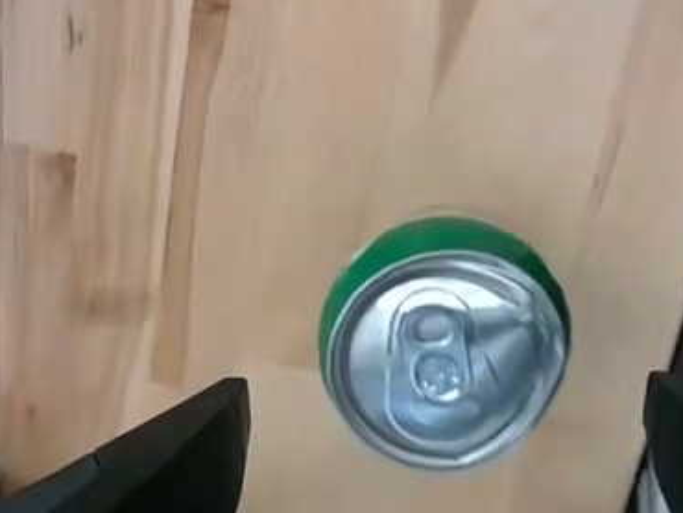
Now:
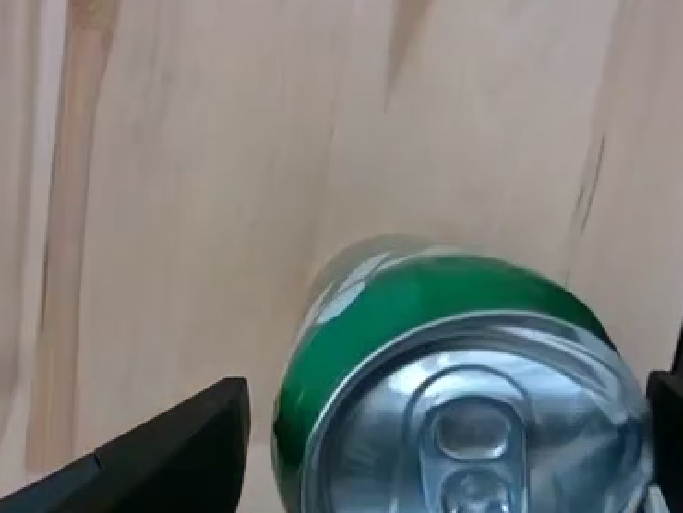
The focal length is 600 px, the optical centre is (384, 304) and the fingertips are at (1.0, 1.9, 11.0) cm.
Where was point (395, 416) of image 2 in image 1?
[385, 321]
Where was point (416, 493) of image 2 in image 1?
[400, 371]
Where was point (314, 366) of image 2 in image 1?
[339, 292]
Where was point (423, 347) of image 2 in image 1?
[402, 277]
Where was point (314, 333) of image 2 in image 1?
[344, 272]
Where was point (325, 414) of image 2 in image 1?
[341, 321]
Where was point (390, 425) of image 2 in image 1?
[382, 327]
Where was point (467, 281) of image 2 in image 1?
[438, 233]
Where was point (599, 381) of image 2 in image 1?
[513, 295]
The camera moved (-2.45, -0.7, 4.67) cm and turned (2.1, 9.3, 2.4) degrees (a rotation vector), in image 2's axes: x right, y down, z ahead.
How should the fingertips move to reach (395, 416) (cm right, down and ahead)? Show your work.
Same point in image 1: (385, 321)
Lens distortion: small
Corrected for the turn = (385, 321) rotated by (-2.1, -9.3, -2.4) degrees = (288, 345)
Parallax in x = 288 - 395 = -107 px
Pixels from centre = 288 - 384 = -96 px
Depth = (focal length * move right - pixels from centre * move ahead) / parallax = (600 * (-2.45) - (-96) * 4.67) / (-107) = (-1470 - (-448.32)) / (-107) = -1021.68 / (-107) = 9.5 cm
Right of the camera = (x - centre x) * depth / focal length = (395 - 384) * 9.5 / 600 = 0.2 cm
Down from the camera = (y - centre y) * depth / focal length = (416 - 304) * 9.5 / 600 = 1.8 cm
Offset = (right, down, depth) - fingertips = (0.2, 1.8, 9.5) - (1.0, 1.9, 11.0) = (-0.8, -0.1, -1.5) cm
If I closed now, would that point be between the fingertips? yes
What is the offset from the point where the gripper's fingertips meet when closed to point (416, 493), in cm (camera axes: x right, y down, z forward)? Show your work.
Same point in image 1: (400, 371)
Lens distortion: small
Corrected for the turn = (400, 371) rotated by (-2.1, -9.3, -2.4) degrees = (305, 395)
Parallax in x = 305 - 416 = -111 px
Pixels from centre = 305 - 384 = -79 px
Depth = (focal length * move right - pixels from centre * move ahead) / parallax = (600 * (-2.45) - (-79) * 4.67) / (-111) = (-1470 - (-368.93)) / (-111) = -1101.07 / (-111) = 9.9 cm
Right of the camera = (x - centre x) * depth / focal length = (416 - 384) * 9.9 / 600 = 0.5 cm
Down from the camera = (y - centre y) * depth / focal length = (493 - 304) * 9.9 / 600 = 3.1 cm
Offset = (right, down, depth) - fingertips = (0.5, 3.1, 9.9) - (1.0, 1.9, 11.0) = (-0.5, 1.2, -1.1) cm
If I closed now, would that point be between the fingertips? yes
